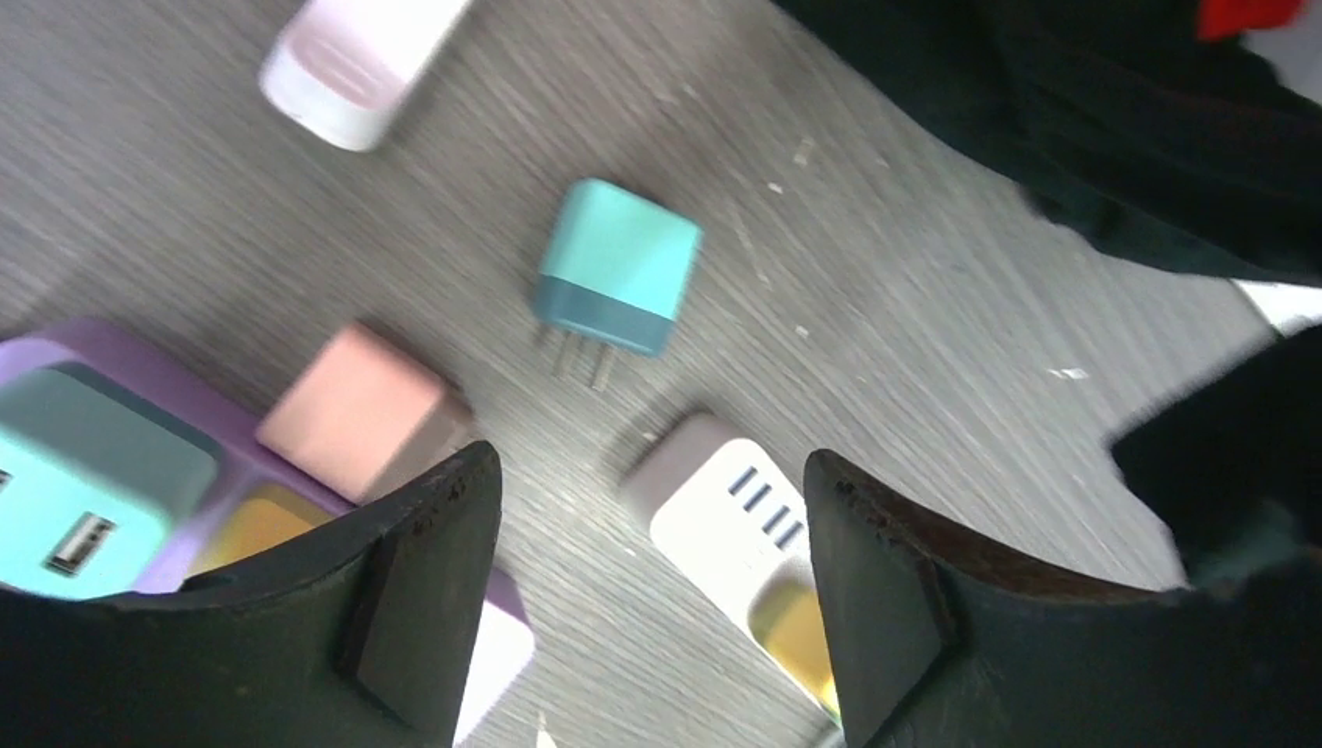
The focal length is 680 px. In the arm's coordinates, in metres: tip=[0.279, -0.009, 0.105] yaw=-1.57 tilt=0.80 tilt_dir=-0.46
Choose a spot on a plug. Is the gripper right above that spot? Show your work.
Plug: at (618, 264)
Spot straight below the gripper: (542, 390)
Error right in the image ≈ 0.016 m
Error up in the image ≈ 0.042 m
Image right, in the arm's axes = (cos(yaw), sin(yaw)) = (cos(-1.57), sin(-1.57)) = (0.001, -1.000)
Image up, in the arm's axes = (-sin(yaw), cos(yaw)) = (1.000, 0.001)
Move = error right × image right + error up × image up = 0.016 × (0.001, -1.000) + 0.042 × (1.000, 0.001) = (0.042, -0.016) m
Goal = tip + move = (0.279, -0.009) + (0.042, -0.016) = (0.321, -0.025) m
Distance to move = √(0.042² + (-0.016)²) = 0.045 m
Lined up (within 0.02 m)? 0.045 ≥ 0.02, so no
